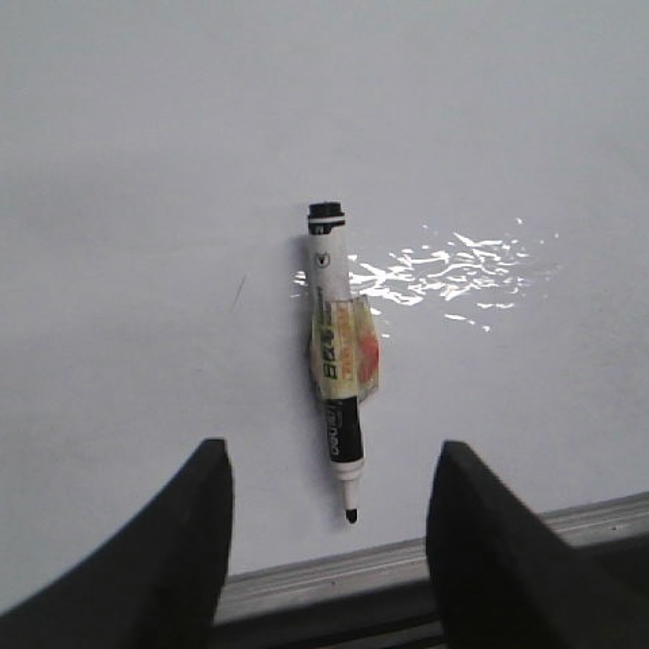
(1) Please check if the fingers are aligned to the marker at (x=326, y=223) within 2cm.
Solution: Yep.
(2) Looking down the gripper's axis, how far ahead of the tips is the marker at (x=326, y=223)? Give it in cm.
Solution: 14.8cm.
